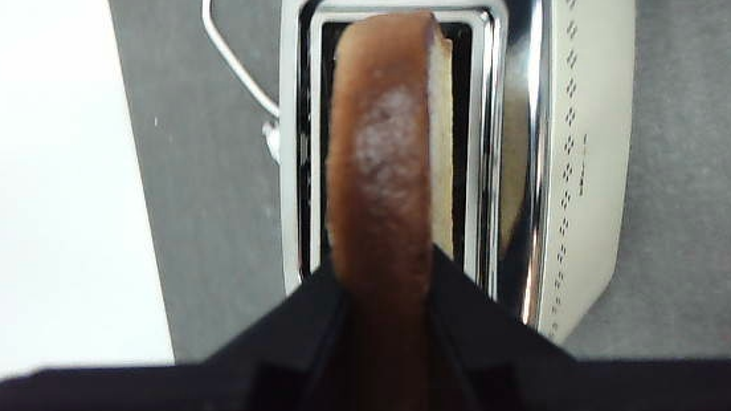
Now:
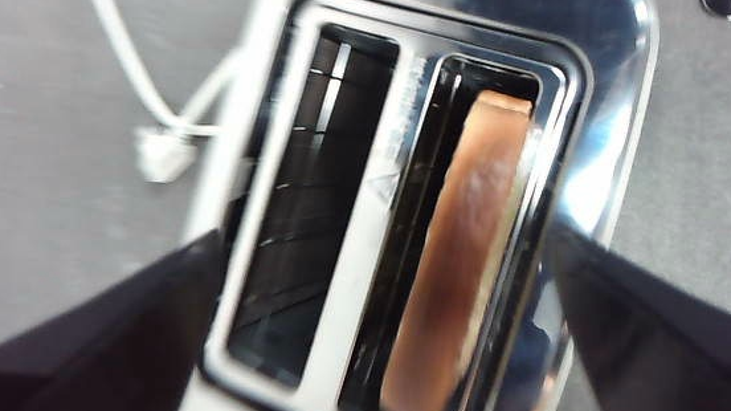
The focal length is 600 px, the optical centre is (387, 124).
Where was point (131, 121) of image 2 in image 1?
[258, 121]
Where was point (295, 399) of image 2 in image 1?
hidden
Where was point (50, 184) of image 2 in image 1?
[216, 185]
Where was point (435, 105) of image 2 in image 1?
hidden
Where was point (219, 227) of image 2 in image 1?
[299, 184]
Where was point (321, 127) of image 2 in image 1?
hidden
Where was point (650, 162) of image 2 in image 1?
[669, 45]
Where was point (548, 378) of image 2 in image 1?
[534, 239]
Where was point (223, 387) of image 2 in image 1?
hidden
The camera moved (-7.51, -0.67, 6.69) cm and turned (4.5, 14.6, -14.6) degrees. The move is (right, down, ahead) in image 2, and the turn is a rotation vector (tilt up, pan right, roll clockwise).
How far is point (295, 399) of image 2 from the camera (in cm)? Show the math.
In image 1: hidden, so can't triangulate
Estimated depth ≈ 23.3 cm
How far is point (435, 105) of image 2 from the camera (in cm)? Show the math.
In image 1: hidden, so can't triangulate
Estimated depth ≈ 22.4 cm
